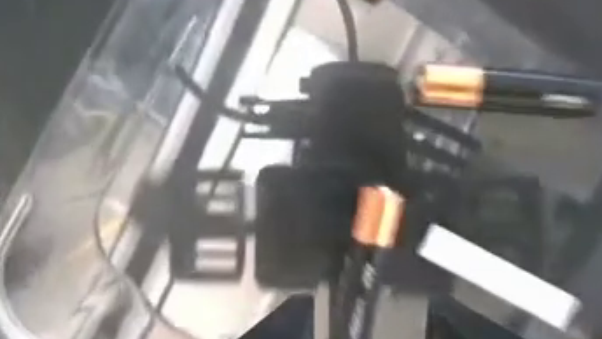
**What's the camera's distance to the spot at (275, 172)?**
14.9 cm

**What's the camera's distance to the spot at (303, 236)?**
15.0 cm

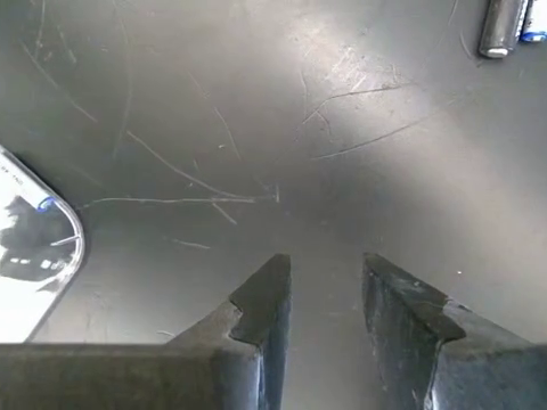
**What's the camera's distance to the spot at (147, 63)?**
20.0 cm

**What's the camera's distance to the spot at (91, 103)?**
21.0 cm

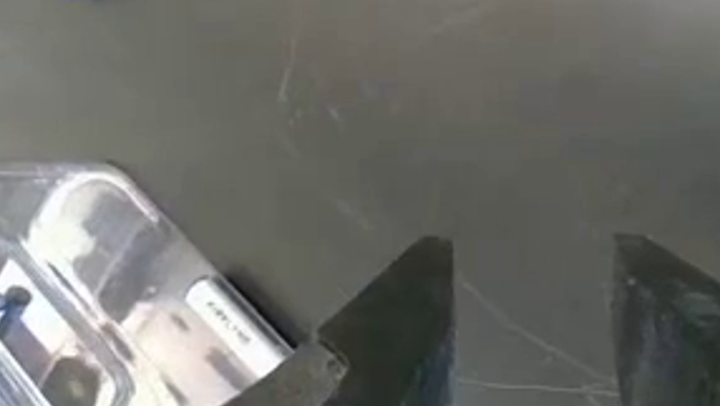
**What's the camera's distance to the spot at (474, 51)?**
23.5 cm

**What's the camera's distance to the spot at (628, 351)?**
9.5 cm

